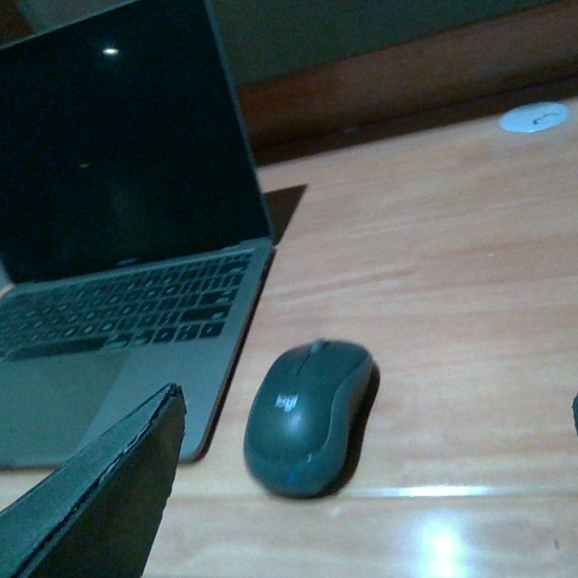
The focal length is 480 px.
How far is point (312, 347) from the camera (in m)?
0.266
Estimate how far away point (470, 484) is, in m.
0.213
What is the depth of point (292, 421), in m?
0.224
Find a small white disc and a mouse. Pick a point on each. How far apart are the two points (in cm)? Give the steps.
Small white disc: at (535, 117), depth ≈ 47.5 cm
Mouse: at (310, 415), depth ≈ 22.5 cm
Offset in the image plane ≈ 31.3 cm
Depth offset = 47.5 - 22.5 = 25.0 cm
Total distance = √(offset in the image plane² + depth offset²) = √(31.3² + 25.0²) = 40.1 cm
